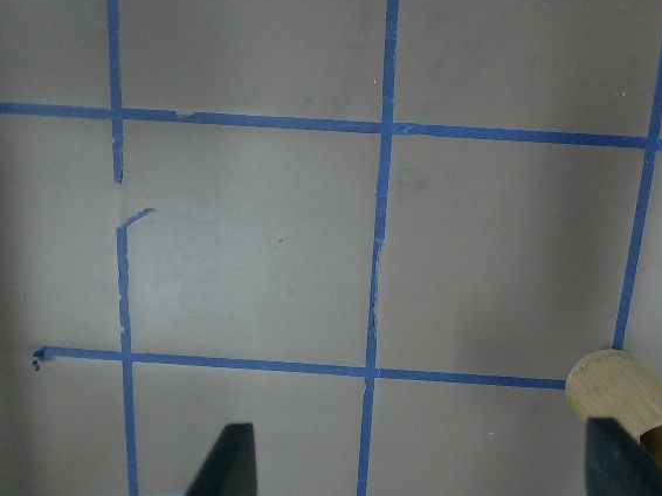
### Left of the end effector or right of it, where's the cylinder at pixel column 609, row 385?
Right.

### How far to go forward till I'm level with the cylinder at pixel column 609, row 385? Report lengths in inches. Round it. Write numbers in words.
Twelve inches.

